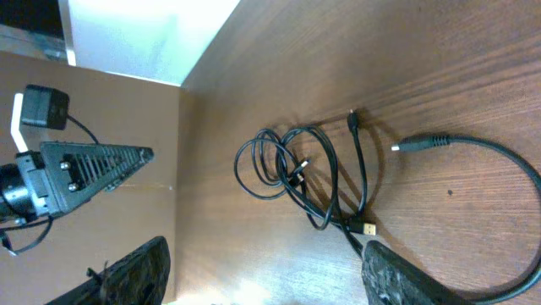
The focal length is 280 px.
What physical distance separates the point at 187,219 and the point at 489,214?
83.0 cm

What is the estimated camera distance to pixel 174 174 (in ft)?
3.451

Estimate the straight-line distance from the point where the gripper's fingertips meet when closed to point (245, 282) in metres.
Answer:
0.505

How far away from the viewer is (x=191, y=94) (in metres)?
0.982

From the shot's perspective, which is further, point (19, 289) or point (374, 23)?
point (19, 289)

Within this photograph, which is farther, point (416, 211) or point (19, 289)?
point (19, 289)

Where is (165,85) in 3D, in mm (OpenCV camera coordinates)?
(-413, -263, 1101)

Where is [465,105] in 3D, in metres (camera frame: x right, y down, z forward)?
(0.176, -0.041, 0.242)

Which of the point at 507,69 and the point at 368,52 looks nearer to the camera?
the point at 507,69

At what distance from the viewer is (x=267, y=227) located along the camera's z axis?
49.5 cm

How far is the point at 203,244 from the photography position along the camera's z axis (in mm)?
762

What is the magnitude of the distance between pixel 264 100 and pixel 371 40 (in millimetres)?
250

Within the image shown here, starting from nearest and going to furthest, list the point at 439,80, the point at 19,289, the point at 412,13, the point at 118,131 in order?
1. the point at 439,80
2. the point at 412,13
3. the point at 19,289
4. the point at 118,131

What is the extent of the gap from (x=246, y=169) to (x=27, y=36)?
0.902 m

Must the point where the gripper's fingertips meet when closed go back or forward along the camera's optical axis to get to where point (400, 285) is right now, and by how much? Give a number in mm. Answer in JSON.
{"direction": "back", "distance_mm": 26}

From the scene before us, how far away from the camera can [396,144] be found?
0.295m

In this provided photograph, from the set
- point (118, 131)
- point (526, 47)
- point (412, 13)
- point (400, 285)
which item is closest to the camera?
point (400, 285)

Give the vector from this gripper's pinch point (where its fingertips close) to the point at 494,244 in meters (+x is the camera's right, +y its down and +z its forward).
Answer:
(0.181, 0.039, 0.122)

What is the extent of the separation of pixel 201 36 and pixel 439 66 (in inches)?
28.20

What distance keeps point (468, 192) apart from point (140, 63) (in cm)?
101.3

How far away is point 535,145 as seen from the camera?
20.1cm

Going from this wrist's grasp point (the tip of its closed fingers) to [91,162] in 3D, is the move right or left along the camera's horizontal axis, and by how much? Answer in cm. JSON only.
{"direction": "left", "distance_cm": 17.3}

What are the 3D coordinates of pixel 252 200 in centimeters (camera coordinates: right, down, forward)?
(-3.1, 9.7, 54.8)

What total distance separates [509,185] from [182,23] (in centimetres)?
79.4

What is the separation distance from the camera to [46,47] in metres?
0.914

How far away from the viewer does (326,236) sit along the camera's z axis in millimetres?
372

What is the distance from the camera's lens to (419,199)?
0.884ft
